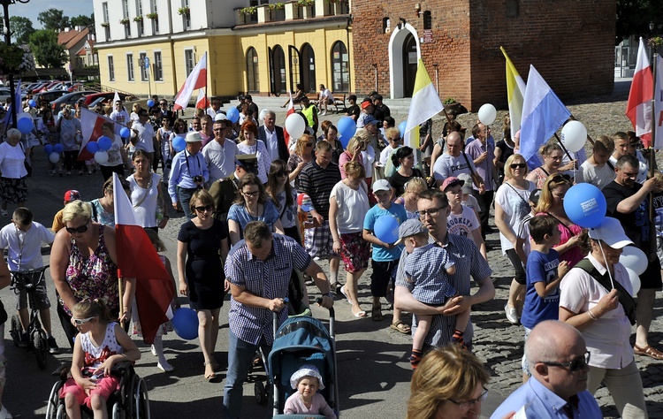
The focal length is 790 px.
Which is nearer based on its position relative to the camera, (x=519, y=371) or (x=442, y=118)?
(x=519, y=371)

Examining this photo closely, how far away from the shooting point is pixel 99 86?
2167 inches

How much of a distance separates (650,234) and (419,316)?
8.83ft

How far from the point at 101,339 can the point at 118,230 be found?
997mm

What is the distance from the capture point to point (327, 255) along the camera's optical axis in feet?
31.8

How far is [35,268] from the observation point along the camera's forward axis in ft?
26.4

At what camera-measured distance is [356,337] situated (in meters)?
8.11

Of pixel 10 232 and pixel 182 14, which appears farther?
pixel 182 14

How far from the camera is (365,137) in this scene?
10750mm

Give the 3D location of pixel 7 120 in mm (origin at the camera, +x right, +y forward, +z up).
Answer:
(-8947, 21906, 2453)

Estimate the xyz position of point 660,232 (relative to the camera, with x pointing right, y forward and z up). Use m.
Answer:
(3.52, 8.48, -0.24)

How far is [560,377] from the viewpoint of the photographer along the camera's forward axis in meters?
3.49

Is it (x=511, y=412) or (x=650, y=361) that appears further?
(x=650, y=361)

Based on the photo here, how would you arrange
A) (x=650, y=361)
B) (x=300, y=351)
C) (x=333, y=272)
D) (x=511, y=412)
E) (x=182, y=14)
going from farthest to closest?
(x=182, y=14), (x=333, y=272), (x=650, y=361), (x=300, y=351), (x=511, y=412)

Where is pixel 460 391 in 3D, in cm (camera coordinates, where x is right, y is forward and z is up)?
(54, 335, -77)

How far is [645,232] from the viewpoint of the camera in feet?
23.5

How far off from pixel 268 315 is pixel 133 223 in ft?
4.58

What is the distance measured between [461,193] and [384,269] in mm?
1186

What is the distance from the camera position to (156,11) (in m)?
46.3

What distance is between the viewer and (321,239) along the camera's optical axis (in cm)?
948

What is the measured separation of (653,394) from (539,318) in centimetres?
134

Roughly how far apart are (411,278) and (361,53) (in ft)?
84.4

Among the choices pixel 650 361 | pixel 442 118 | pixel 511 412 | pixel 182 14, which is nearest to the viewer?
pixel 511 412
